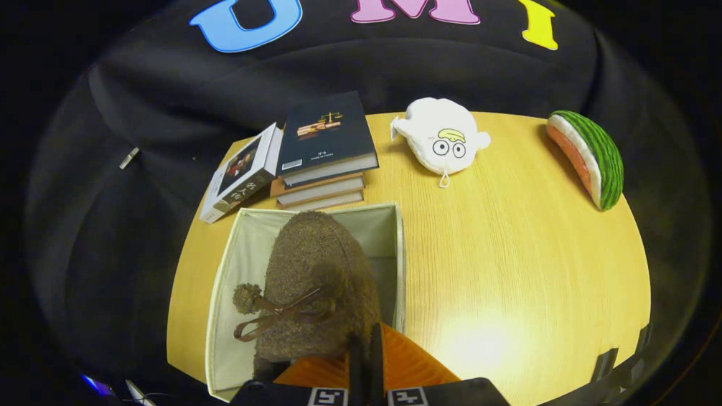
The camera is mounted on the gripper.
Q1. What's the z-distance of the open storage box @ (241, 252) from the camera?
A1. ~254 mm

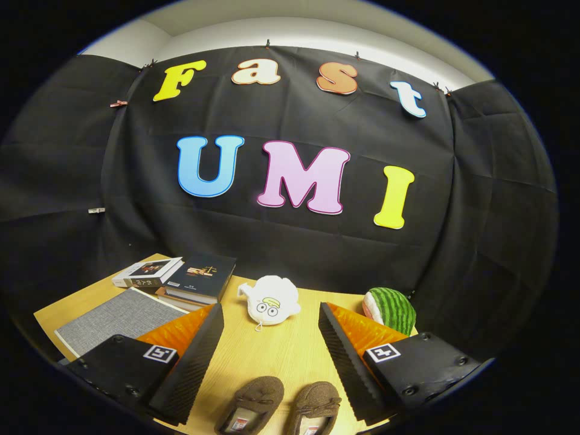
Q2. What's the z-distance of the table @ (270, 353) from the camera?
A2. ~387 mm

